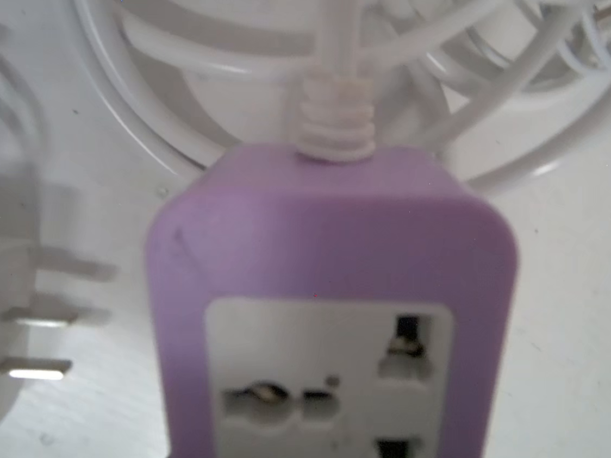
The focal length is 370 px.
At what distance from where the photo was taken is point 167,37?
4.05 inches

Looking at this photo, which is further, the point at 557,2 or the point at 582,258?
the point at 582,258

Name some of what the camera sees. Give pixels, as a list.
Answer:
- purple power strip (330, 342)

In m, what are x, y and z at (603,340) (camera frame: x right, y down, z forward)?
(0.124, 0.044, 0.151)

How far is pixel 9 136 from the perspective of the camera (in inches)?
3.95

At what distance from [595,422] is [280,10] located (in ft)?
0.65

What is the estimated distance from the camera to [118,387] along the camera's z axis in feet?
0.38

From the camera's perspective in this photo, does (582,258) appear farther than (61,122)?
Yes

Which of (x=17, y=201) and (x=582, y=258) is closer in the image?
(x=17, y=201)

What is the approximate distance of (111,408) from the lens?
117 millimetres

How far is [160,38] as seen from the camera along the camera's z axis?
0.10m

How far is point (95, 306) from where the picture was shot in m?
0.11

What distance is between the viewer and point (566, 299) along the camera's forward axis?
0.14 m

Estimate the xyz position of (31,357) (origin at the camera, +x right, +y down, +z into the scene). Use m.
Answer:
(-0.078, 0.034, 0.110)

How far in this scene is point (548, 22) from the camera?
0.316 feet

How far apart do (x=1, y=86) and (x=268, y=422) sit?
106 mm

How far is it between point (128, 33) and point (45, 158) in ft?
0.13

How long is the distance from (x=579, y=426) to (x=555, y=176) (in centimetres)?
10.1
